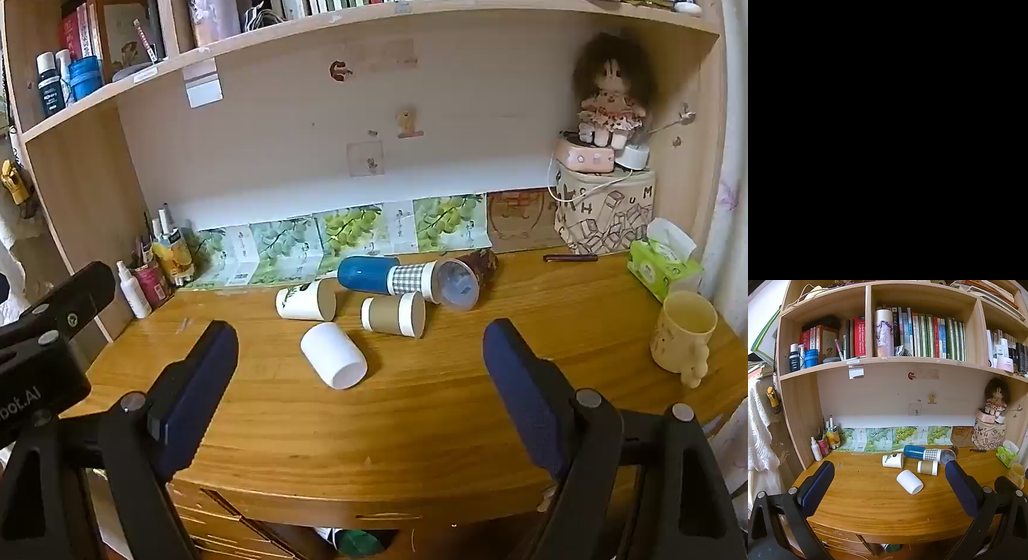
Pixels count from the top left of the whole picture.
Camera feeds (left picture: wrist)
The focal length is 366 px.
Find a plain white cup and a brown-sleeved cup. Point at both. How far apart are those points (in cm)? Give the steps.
Plain white cup: pixel (335, 356), depth ≈ 45.6 cm
Brown-sleeved cup: pixel (393, 312), depth ≈ 51.3 cm
Offset across the image ≈ 9.3 cm
Depth offset = 51.3 - 45.6 = 5.7 cm
Straight-line distance = √(offset across the image² + depth offset²) = √(9.3² + 5.7²) = 10.9 cm
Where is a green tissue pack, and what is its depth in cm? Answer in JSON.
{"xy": [661, 261], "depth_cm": 44.9}
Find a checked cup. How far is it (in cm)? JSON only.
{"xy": [415, 280], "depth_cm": 57.9}
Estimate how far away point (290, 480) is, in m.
0.34
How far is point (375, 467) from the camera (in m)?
0.34
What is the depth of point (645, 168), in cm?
55.9
